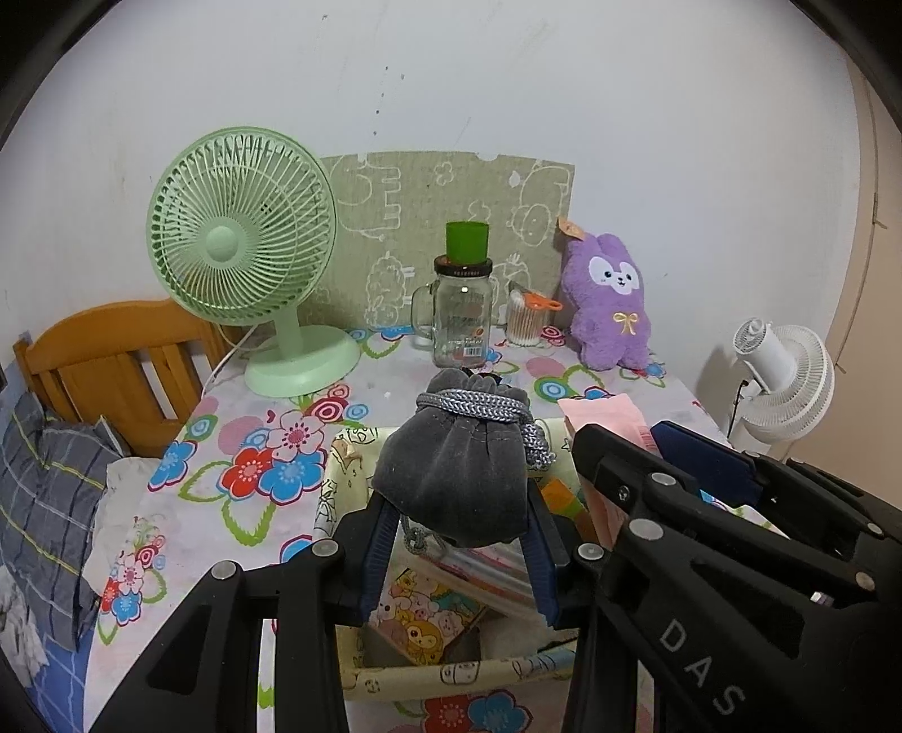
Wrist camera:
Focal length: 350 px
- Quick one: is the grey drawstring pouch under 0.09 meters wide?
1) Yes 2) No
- 1)
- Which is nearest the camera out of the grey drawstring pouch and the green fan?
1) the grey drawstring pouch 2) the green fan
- 1)
